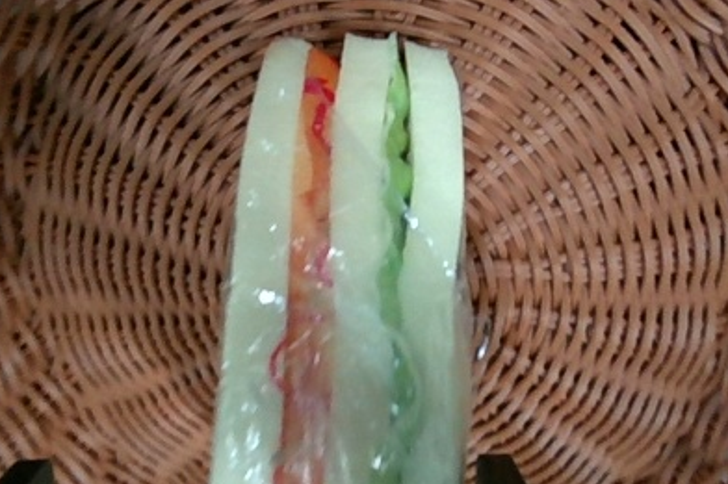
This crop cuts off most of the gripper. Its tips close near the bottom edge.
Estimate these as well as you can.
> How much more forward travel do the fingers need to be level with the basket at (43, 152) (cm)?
6 centimeters.
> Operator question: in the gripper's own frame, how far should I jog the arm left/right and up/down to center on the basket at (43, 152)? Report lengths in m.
Left: 0.08 meters and up: 0.07 meters.
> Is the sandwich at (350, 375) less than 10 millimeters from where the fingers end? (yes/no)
No.
